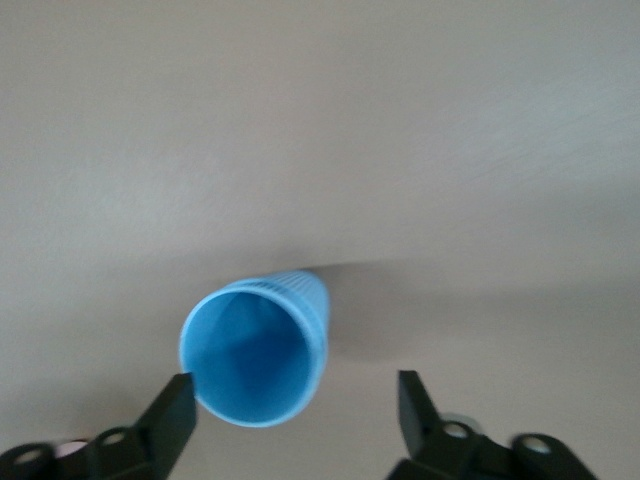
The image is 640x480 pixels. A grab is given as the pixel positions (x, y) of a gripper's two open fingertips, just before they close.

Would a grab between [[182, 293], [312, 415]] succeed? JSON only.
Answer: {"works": true}

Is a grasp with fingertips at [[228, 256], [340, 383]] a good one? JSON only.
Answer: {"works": true}

